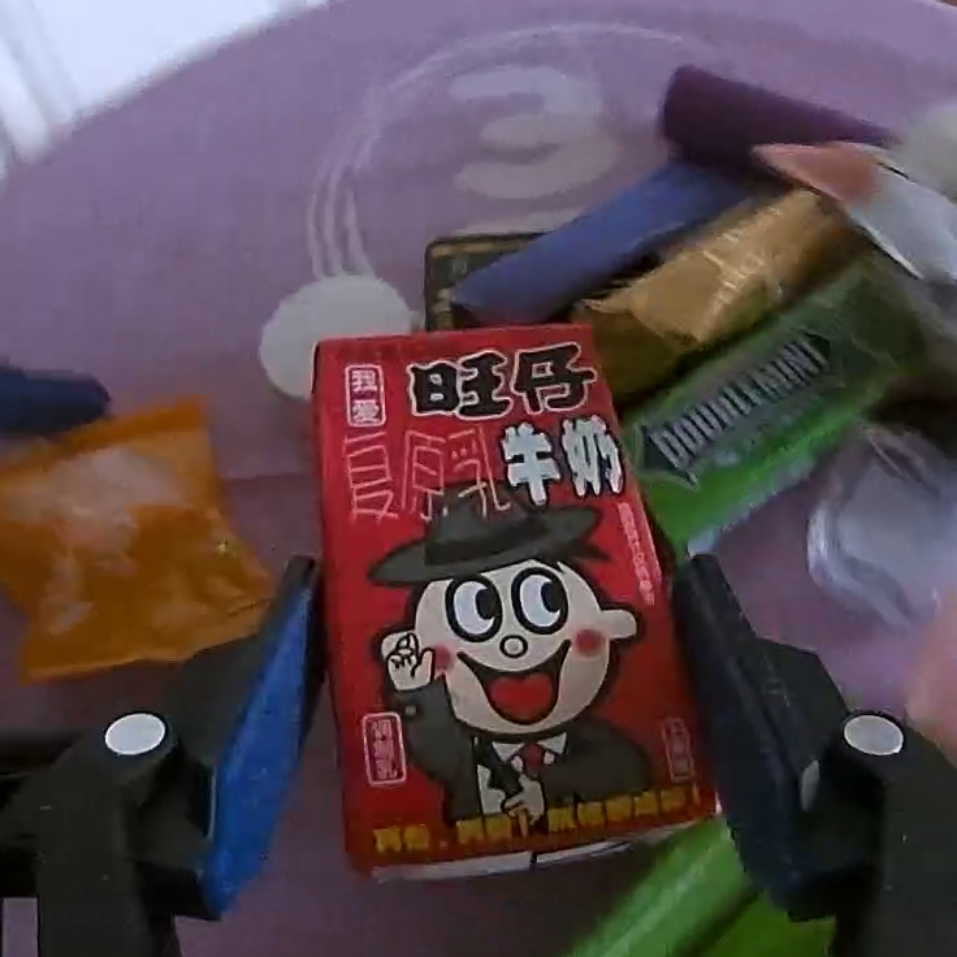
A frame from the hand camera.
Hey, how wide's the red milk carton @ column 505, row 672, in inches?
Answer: 2 inches
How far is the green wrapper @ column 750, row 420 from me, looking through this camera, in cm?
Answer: 16 centimeters
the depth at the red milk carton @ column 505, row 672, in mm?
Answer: 99 millimeters
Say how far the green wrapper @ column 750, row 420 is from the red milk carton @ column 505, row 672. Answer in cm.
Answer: 8 centimeters
